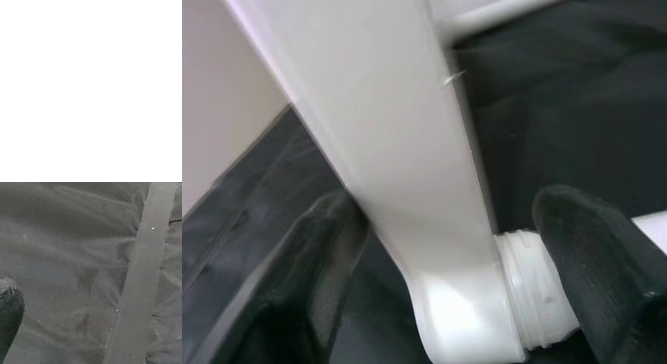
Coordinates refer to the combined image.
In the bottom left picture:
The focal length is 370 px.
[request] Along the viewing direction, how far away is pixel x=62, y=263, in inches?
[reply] Roughly 7.7 in
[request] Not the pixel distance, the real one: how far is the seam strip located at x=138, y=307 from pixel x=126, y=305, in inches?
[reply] Roughly 0.2 in
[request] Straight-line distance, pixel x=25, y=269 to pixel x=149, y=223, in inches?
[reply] Roughly 4.0 in
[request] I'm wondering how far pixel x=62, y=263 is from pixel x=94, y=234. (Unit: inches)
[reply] Roughly 1.5 in
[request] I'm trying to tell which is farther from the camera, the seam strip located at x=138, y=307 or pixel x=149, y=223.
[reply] Pixel x=149, y=223
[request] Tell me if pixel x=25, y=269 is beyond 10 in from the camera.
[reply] No
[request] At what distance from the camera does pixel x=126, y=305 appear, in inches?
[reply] Roughly 7.1 in
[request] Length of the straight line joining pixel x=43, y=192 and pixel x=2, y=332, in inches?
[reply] Roughly 6.5 in
